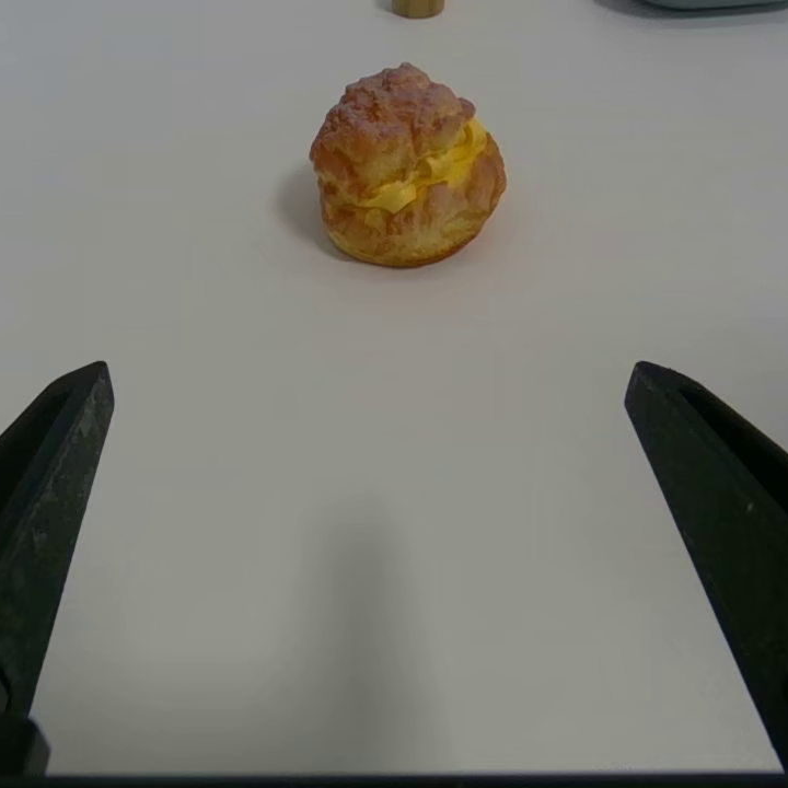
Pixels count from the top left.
The puff is at a depth of 26.2 cm.
A grasp on the puff requires a jaw opening of about 7.5 cm.
